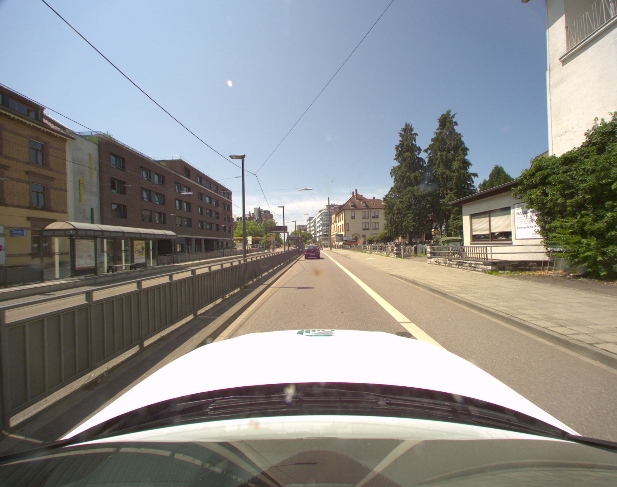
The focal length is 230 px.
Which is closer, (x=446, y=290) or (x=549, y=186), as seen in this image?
(x=446, y=290)

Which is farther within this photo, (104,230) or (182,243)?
(182,243)

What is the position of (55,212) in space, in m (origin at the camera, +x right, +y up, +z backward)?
(-23.29, 2.68, -20.88)

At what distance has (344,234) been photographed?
222 feet

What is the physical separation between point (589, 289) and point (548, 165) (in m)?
4.46

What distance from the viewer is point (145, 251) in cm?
1846

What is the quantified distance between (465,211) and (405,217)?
514 inches

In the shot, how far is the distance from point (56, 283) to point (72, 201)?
18.0 meters

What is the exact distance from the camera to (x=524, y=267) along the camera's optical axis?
843 cm

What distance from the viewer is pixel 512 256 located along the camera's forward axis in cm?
1001

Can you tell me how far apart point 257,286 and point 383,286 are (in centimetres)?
425

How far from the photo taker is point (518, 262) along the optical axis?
8.48 meters

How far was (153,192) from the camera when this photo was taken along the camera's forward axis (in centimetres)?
3349

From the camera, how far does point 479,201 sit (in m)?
11.9

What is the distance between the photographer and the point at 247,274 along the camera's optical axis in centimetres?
820

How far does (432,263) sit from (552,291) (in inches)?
288

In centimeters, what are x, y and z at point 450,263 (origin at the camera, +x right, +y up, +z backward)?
(679, -103, -1137)

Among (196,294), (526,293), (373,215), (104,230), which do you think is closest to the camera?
(196,294)

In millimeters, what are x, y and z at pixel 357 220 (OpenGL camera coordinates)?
(13101, 6148, -67305)

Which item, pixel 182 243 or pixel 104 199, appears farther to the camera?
pixel 182 243

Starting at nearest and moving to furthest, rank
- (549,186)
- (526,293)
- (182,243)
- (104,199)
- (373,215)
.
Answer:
(526,293) < (549,186) < (104,199) < (182,243) < (373,215)

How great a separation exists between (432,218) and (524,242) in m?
22.9

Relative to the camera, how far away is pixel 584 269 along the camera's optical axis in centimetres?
686
